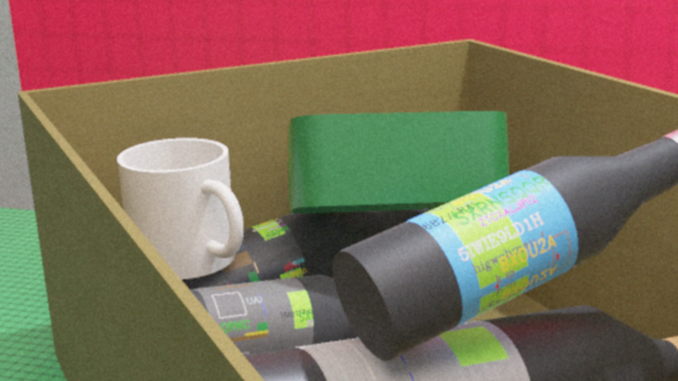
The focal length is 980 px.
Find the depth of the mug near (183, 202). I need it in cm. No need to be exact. 70cm.
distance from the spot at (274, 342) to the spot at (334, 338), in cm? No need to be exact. 5cm.
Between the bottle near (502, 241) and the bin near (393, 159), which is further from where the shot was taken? The bin.
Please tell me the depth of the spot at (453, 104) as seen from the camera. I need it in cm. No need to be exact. 90cm.
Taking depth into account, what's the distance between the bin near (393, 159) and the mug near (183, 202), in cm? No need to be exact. 15cm.
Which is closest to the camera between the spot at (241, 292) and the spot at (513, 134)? The spot at (241, 292).
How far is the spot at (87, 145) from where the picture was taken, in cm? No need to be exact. 77cm.
